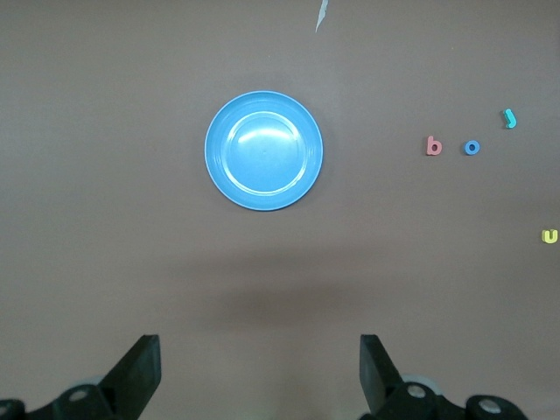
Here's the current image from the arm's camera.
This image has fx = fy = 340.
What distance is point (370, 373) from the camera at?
Roughly 5.2 in.
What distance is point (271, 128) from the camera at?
Roughly 22.7 in.
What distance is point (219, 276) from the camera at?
Roughly 24.3 in.
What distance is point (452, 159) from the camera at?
Roughly 23.4 in.
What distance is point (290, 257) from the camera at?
Roughly 24.2 in.
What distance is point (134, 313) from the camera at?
Roughly 24.6 in.
